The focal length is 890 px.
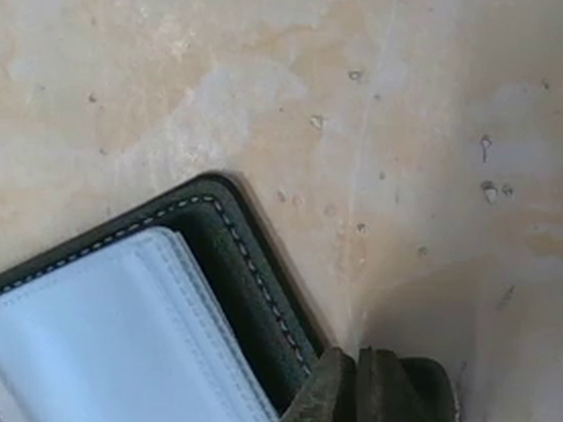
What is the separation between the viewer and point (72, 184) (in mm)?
164

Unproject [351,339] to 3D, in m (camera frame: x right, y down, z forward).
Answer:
(0.013, 0.022, 0.151)

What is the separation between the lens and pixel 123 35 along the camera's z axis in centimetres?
14.9

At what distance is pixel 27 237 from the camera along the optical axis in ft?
0.57

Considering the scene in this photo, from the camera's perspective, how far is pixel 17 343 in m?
0.17

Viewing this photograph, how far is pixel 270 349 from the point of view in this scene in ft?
0.51

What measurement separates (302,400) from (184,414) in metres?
0.05

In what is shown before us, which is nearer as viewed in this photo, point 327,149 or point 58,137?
point 327,149

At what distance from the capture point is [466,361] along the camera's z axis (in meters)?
0.14

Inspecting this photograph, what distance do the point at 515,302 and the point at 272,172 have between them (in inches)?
1.76

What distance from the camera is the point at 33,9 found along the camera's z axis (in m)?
0.15

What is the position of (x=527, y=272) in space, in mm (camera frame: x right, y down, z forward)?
(39, 10, 135)

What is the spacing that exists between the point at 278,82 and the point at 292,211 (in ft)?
0.07

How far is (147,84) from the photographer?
5.93 inches

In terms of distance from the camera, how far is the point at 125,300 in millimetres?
162

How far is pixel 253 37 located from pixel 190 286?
0.04 m

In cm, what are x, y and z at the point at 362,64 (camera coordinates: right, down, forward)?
(1.3, -2.2, 13.4)
